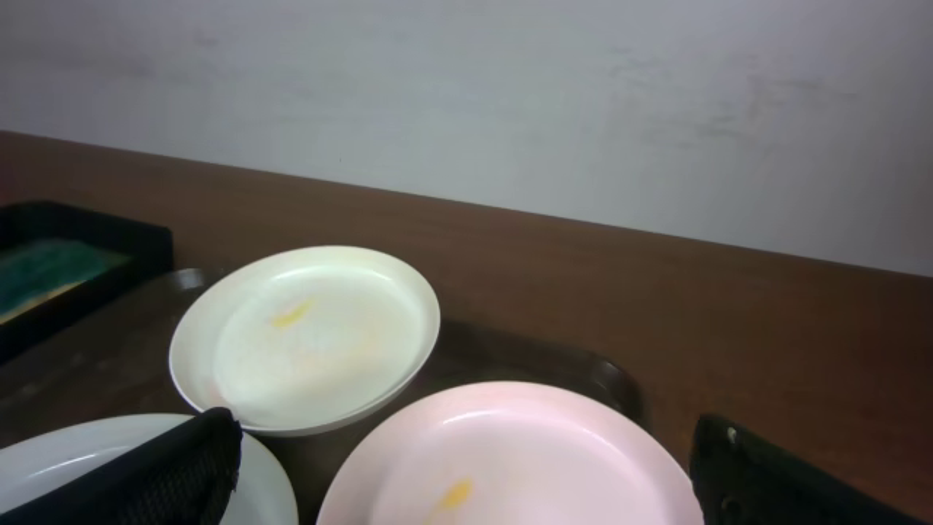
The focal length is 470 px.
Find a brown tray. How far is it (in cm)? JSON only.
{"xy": [92, 376], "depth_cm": 32.7}
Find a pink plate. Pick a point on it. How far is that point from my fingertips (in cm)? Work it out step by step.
Where the fingertips would meet: pixel (461, 434), depth ≈ 9.5 cm
Pink plate: pixel (503, 452), depth ≈ 28.6 cm
Ahead = object depth − fingertip depth = 28.6 − 9.5 = 19.1 cm
Right of the fingertips ≈ 2.5 cm
Down from the fingertips ≈ 8.2 cm
Straight-line distance = √(ahead² + right² + down²) = √(19.1² + 2.5² + 8.2²) = 20.9 cm
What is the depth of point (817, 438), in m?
0.32
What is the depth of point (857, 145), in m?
0.51
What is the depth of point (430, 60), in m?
0.58
